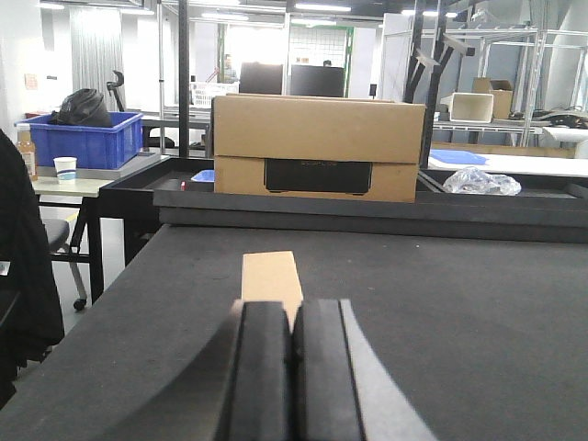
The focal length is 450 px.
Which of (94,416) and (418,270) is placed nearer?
(94,416)

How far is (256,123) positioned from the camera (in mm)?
983

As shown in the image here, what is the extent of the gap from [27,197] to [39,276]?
0.192 meters

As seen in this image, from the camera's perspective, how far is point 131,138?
1853mm

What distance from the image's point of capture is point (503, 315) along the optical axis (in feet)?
2.263

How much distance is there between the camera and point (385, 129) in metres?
0.998

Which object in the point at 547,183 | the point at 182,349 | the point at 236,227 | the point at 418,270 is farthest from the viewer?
the point at 547,183

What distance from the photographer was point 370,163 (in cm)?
102.5

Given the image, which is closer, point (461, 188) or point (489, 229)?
point (489, 229)

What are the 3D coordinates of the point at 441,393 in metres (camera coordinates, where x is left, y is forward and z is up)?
(-0.175, 0.506, -0.214)

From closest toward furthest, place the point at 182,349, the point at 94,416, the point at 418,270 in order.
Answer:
the point at 94,416, the point at 182,349, the point at 418,270

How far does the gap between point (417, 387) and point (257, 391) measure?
499mm

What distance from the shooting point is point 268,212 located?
1018mm

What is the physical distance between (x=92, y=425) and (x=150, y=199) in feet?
3.408

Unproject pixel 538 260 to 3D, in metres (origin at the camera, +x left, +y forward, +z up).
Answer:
(-0.513, 0.917, -0.119)

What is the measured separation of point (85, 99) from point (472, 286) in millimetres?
1498

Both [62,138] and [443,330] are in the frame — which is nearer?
[443,330]

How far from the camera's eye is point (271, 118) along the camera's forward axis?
3.219 ft

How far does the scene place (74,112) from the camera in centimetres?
163.3

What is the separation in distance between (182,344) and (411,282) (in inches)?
16.20

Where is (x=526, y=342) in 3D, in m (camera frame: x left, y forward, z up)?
(-0.330, 0.619, -0.192)

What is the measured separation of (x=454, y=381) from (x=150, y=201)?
1114 millimetres

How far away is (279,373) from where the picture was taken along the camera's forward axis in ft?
0.268
